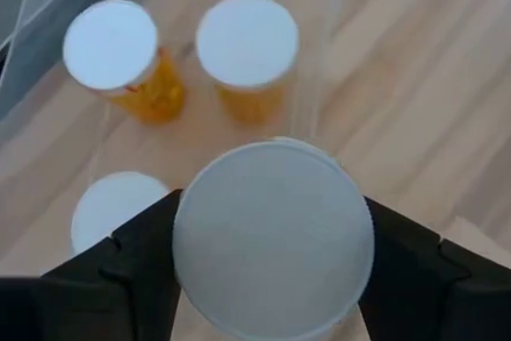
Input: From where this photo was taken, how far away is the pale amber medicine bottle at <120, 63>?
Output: Close to 0.166 m.
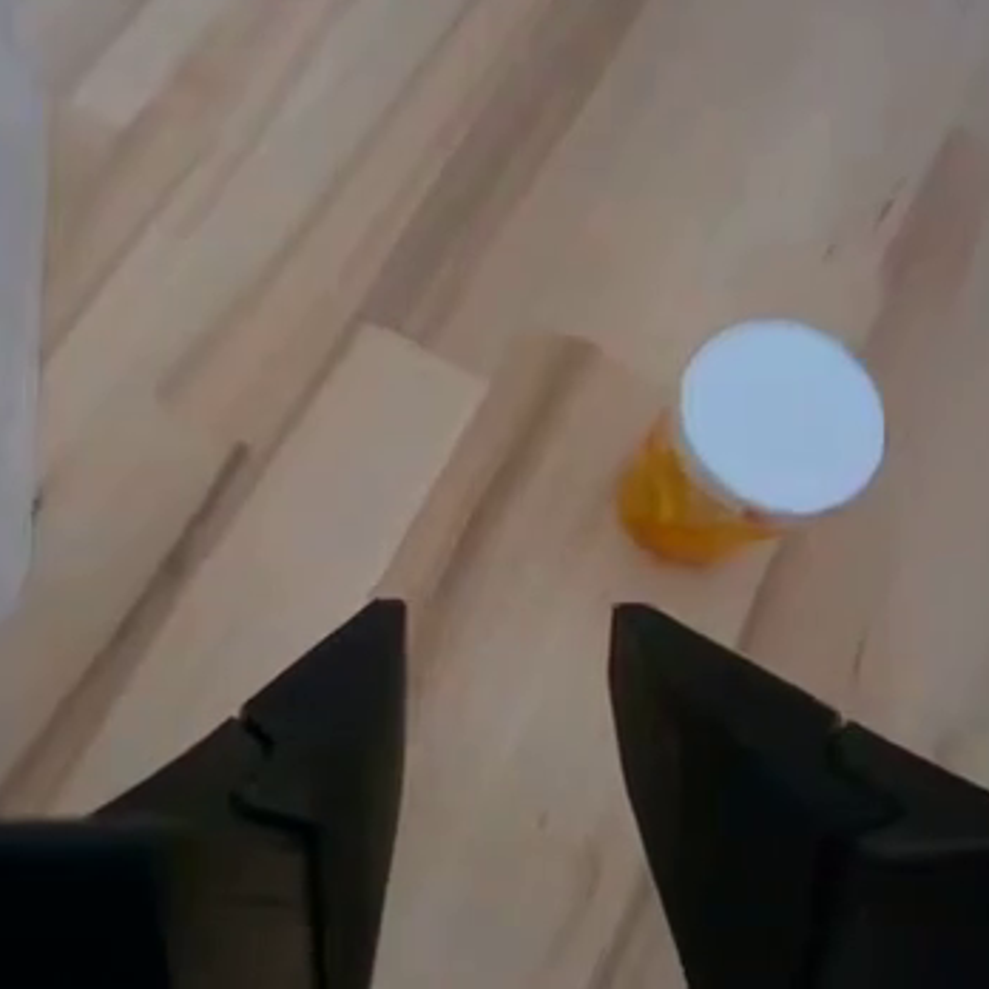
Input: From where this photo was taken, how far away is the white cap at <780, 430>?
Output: Close to 0.197 m.
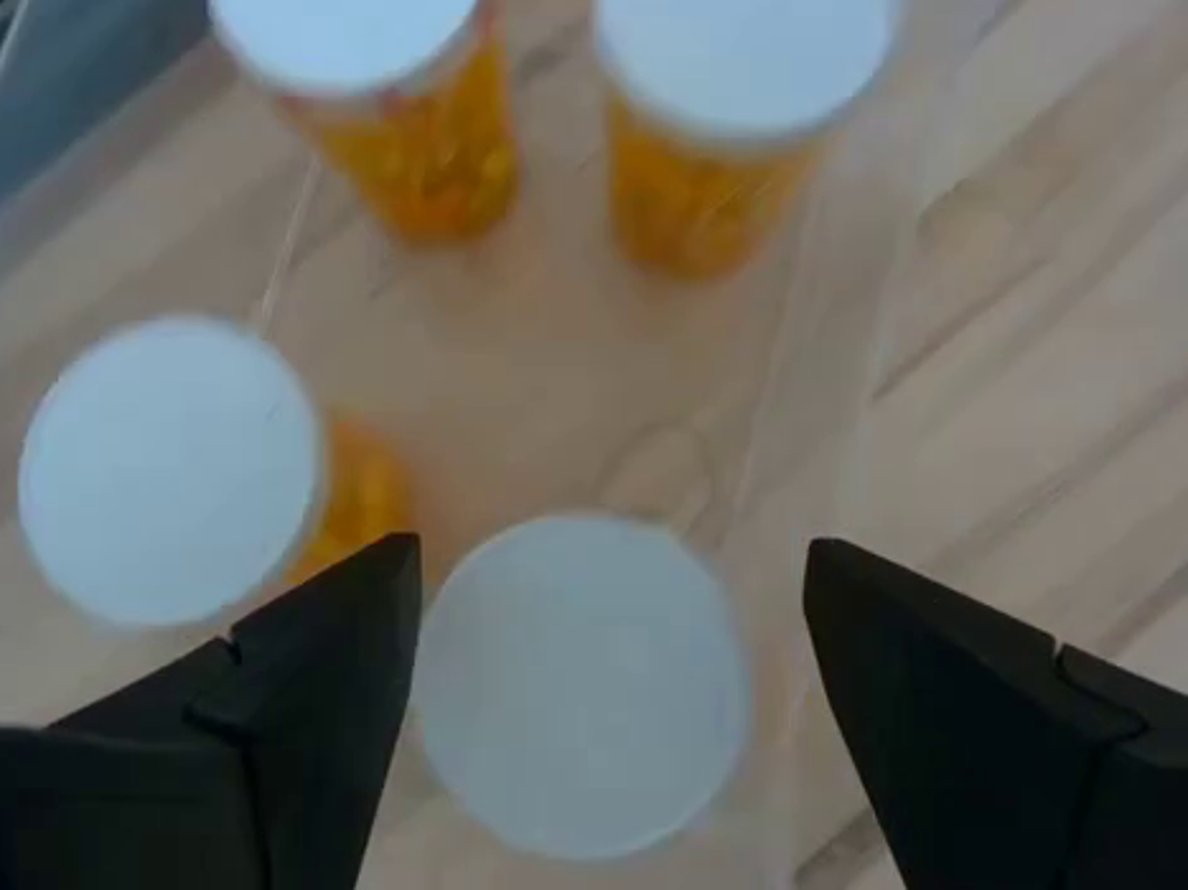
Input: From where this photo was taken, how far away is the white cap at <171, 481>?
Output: Close to 0.116 m.
